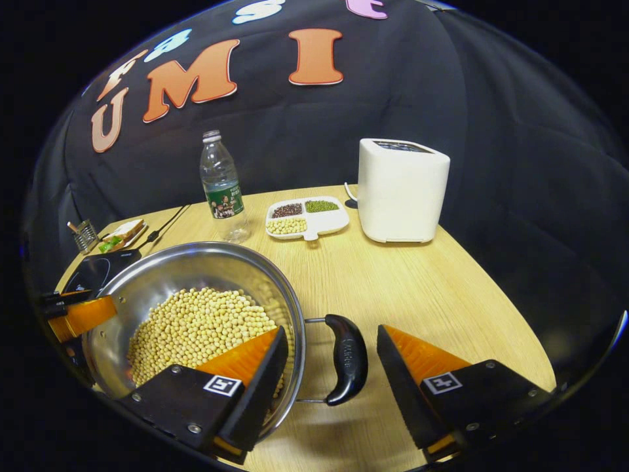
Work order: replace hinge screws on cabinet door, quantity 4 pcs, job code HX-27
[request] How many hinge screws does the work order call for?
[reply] The work order calls for 4 pcs.
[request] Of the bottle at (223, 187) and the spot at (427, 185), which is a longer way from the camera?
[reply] the bottle at (223, 187)
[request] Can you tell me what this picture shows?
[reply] A gripper reaches toward the black handle of a metal pot full of pale yellow beans on a wooden table, with a bottle, a divided dish and a white appliance behind it.
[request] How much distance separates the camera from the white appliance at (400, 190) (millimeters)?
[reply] Approximately 267 mm.
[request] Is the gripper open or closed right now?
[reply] The gripper is open.
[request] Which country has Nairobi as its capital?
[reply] Nairobi is the capital of Kenya.
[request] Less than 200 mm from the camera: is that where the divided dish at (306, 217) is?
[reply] No
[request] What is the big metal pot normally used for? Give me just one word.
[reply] Cooking
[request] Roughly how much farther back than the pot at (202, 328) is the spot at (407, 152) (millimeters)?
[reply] Around 53 mm, I think.
